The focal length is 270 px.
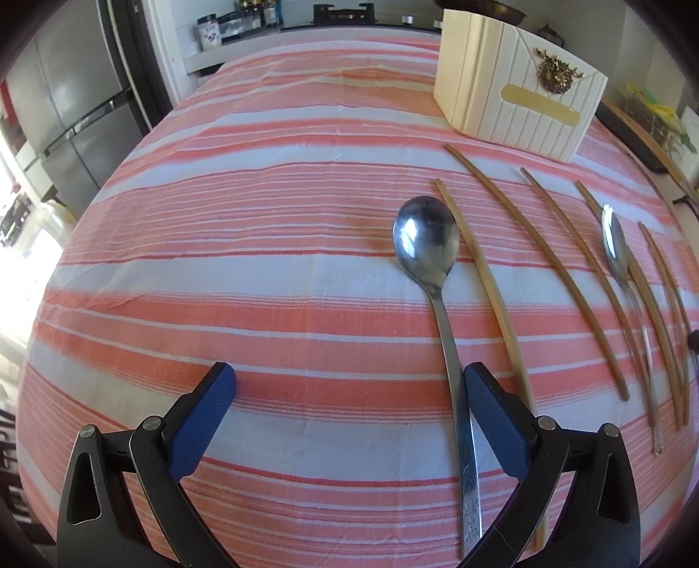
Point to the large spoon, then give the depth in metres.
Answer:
[426,244], 0.121 metres

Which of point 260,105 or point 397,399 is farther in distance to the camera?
point 260,105

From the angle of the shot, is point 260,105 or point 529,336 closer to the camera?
point 529,336

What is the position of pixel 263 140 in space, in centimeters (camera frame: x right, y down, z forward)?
(-7.3, -13.0, 20.1)

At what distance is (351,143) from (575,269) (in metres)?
0.190

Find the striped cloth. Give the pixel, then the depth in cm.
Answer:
[261,279], 13.3 cm

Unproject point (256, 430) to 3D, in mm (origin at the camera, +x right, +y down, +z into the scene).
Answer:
(-38, 59, 97)

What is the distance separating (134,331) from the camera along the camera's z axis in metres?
0.118

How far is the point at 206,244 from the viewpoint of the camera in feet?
0.481

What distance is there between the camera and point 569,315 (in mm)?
117

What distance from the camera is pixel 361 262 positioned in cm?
13.7

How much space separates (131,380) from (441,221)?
18.1 cm

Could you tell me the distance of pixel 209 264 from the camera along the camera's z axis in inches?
5.47

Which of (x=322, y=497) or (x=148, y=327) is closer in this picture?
(x=322, y=497)

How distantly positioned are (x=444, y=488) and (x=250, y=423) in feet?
0.279

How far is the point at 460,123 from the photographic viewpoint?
0.202 meters

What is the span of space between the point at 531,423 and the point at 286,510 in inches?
3.78

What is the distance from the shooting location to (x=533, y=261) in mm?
136

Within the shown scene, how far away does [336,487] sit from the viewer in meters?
0.085

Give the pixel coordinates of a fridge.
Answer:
[65,101]

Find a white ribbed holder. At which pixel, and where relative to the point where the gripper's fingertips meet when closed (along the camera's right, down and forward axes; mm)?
(516, 101), offset (149, -200, 28)
